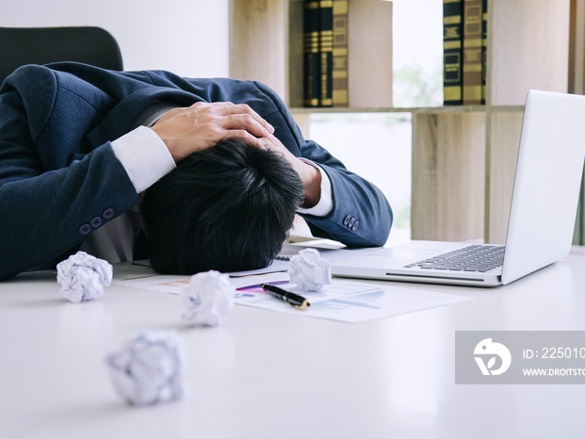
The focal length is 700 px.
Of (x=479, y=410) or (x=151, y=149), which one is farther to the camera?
(x=151, y=149)

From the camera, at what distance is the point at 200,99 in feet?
4.38

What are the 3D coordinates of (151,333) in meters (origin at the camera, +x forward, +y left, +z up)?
(0.49, 0.10, -0.08)

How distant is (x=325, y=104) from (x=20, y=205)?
5.53 ft

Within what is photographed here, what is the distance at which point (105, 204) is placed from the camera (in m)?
1.03

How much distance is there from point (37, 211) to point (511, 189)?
4.97 ft

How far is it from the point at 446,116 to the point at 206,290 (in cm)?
178

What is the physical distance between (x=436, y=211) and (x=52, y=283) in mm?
1535

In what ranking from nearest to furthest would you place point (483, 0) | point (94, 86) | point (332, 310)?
point (332, 310), point (94, 86), point (483, 0)

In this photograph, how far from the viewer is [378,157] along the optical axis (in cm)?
287

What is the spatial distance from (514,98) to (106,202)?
1490 mm

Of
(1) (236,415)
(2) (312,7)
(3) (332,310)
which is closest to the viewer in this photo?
(1) (236,415)

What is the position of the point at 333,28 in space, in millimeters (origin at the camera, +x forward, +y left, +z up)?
(2537, -146, 689)

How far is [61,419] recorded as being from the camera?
18.8 inches

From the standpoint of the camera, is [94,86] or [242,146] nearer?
[242,146]

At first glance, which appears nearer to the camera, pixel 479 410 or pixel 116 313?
pixel 479 410

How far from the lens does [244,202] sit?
1.03 metres

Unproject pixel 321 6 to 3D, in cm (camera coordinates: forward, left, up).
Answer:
(255, -11, 77)

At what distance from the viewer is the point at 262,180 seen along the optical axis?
1.05 m

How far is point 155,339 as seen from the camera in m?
0.49

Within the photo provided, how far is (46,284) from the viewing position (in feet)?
3.44

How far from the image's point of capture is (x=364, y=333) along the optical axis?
720 millimetres

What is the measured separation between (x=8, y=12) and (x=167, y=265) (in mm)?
1928
